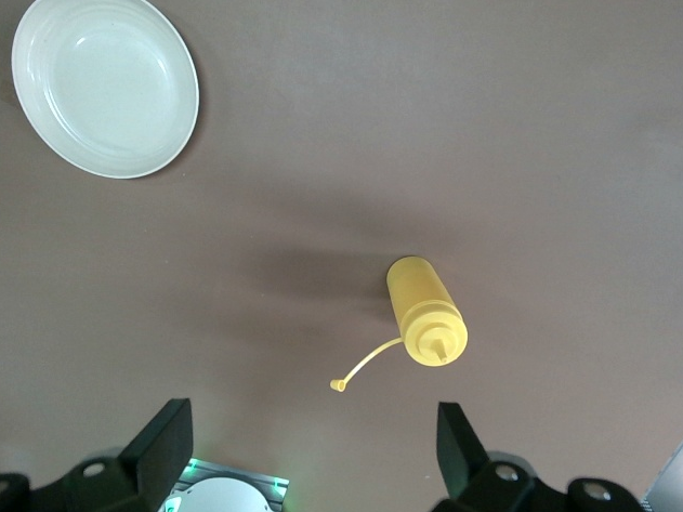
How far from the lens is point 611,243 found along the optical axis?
1.783 ft

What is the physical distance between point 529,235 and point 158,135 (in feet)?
1.56

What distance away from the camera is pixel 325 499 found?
0.68 m

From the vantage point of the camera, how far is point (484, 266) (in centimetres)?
55.3

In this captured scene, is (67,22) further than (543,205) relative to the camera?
No

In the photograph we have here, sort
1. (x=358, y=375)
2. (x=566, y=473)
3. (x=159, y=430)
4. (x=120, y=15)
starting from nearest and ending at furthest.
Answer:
(x=159, y=430) → (x=120, y=15) → (x=358, y=375) → (x=566, y=473)

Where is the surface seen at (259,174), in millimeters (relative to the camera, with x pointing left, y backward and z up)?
(100, -513, 99)

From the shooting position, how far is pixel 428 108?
490 mm

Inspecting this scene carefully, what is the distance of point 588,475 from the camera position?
0.67 metres

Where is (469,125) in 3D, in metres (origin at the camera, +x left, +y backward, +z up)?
(-0.152, -0.496, 0.156)

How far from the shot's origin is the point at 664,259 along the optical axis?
551mm

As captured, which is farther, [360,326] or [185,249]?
[360,326]

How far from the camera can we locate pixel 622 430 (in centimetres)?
64.1

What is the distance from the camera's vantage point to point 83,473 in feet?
0.34

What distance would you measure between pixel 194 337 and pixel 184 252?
0.406 ft

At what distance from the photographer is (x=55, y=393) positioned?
0.61 m

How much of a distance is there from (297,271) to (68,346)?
0.34 m

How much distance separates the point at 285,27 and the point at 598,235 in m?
0.46

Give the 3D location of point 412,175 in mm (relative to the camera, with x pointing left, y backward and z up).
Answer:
(-88, -515, 98)

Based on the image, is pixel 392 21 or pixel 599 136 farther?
pixel 599 136

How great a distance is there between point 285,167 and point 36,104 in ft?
0.93

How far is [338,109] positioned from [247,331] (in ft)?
1.04

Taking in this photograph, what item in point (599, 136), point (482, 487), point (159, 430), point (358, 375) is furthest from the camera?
point (358, 375)
